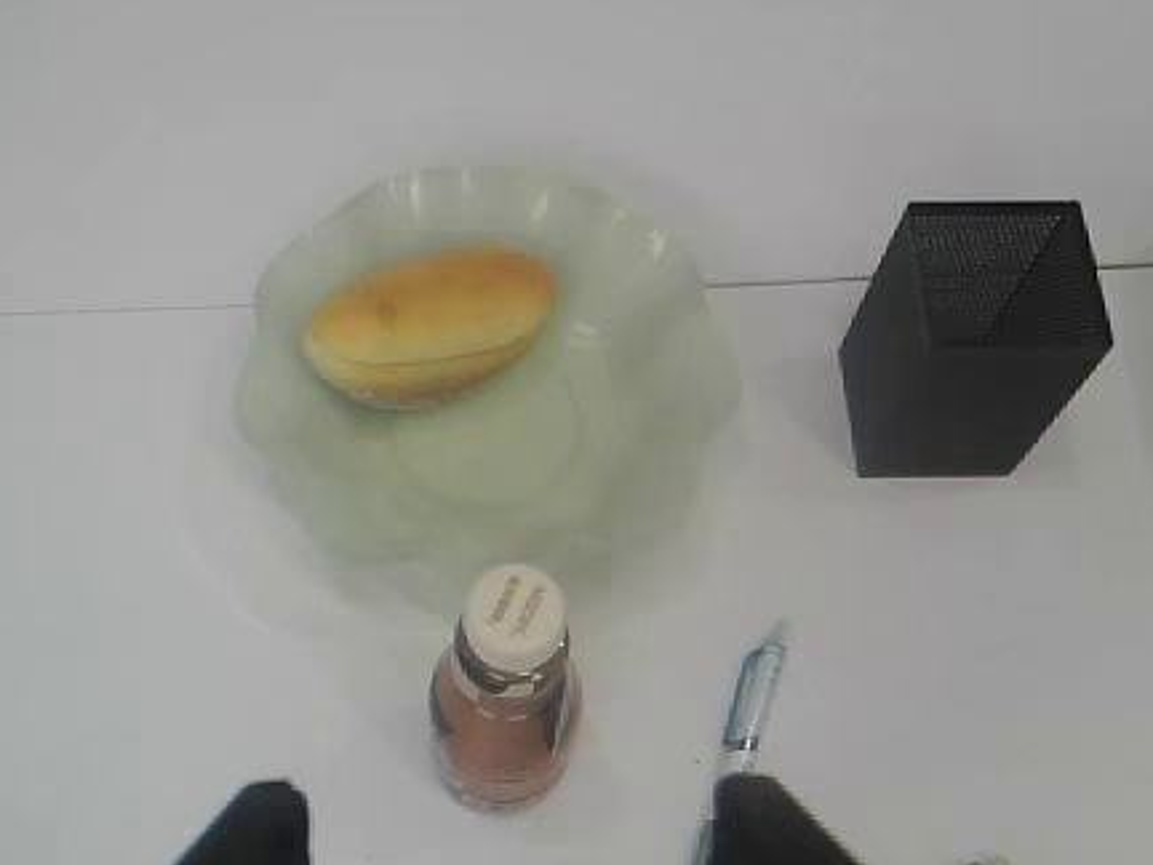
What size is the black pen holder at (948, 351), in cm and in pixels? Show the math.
Real size ~ 12.2 cm
Edge pixels: (976, 204), (976, 473)
Apparent size = 473 - 204 = 269 px
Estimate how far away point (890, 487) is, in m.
0.604
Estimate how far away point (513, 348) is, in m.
0.591
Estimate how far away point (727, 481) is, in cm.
60.5
